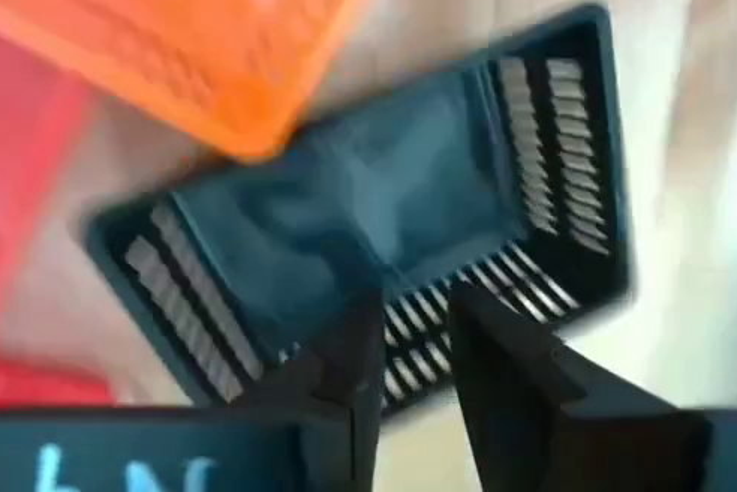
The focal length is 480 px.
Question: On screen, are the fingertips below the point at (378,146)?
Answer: yes

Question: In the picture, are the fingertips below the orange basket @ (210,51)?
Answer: yes

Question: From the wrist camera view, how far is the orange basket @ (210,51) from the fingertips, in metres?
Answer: 0.111 m

